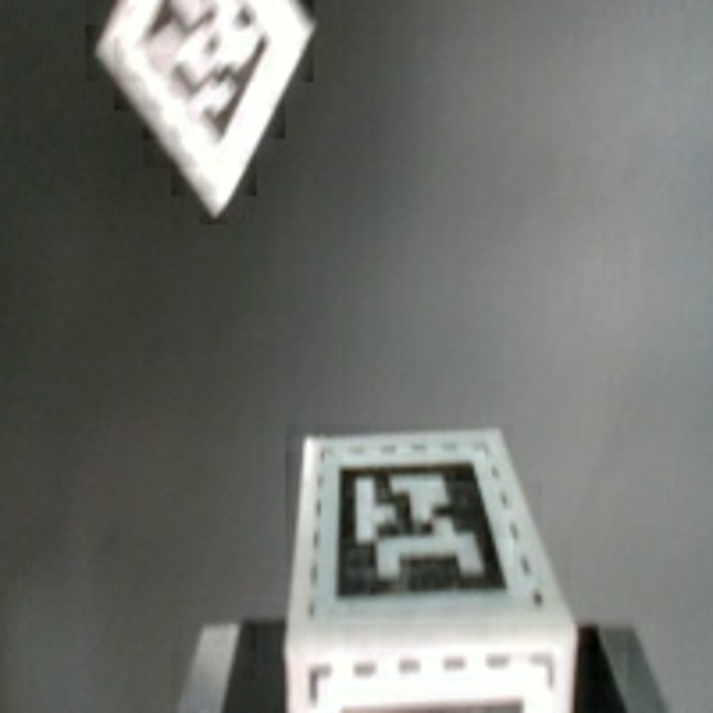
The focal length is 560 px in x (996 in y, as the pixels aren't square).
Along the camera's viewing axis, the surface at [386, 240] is 16 centimeters out.
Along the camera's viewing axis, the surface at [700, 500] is 18 centimeters out.
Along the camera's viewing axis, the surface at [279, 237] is 16 centimeters out.
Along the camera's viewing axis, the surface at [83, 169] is 15 centimeters out.
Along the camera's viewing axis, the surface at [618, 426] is 18 centimeters out.
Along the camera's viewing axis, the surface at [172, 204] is 16 centimeters out.
